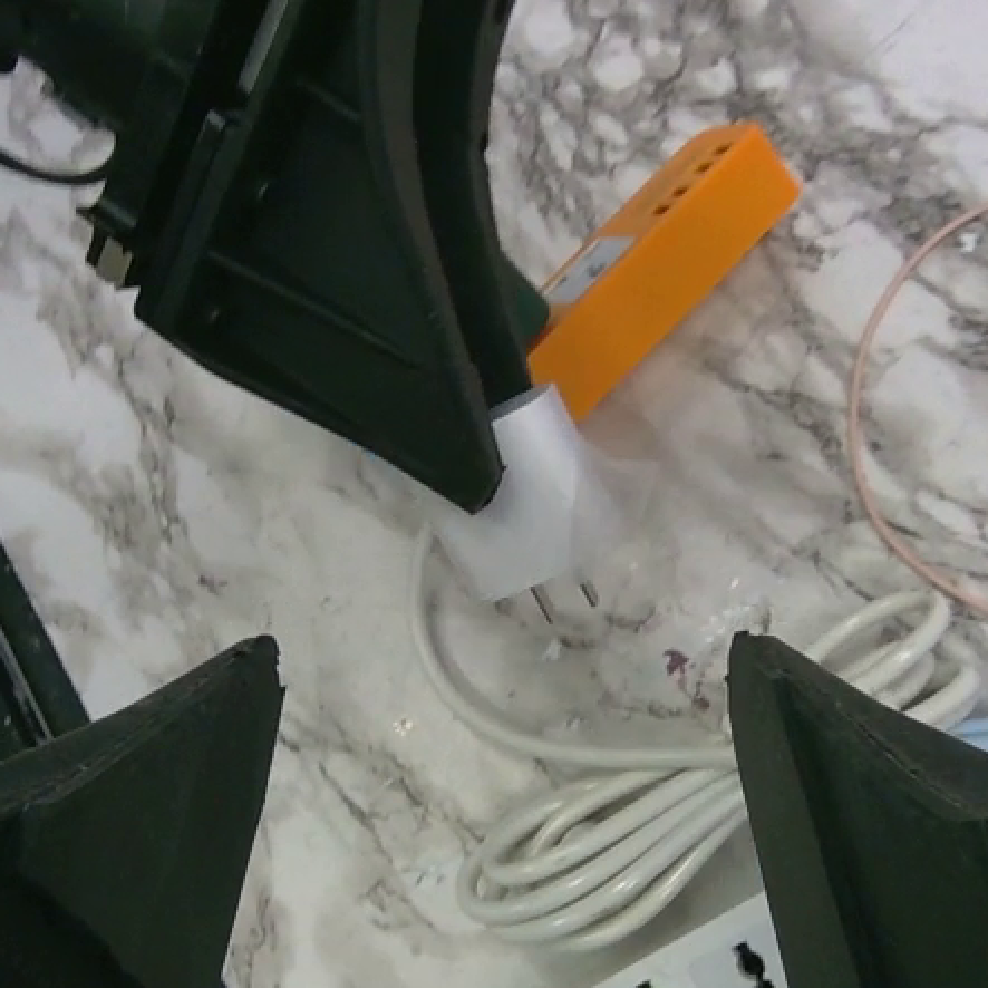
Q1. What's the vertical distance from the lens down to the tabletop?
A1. 32 cm

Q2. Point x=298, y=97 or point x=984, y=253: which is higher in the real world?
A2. point x=298, y=97

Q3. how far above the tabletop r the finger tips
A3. 18 cm

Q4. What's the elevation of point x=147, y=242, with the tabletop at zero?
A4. 19 cm

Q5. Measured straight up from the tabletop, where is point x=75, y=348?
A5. 0 cm

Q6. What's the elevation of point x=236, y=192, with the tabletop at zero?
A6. 19 cm

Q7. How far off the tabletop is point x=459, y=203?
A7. 15 cm

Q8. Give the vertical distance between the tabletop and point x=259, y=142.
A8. 19 cm

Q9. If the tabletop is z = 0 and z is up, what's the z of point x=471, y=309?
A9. 13 cm

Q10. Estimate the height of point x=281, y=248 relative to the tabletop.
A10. 18 cm

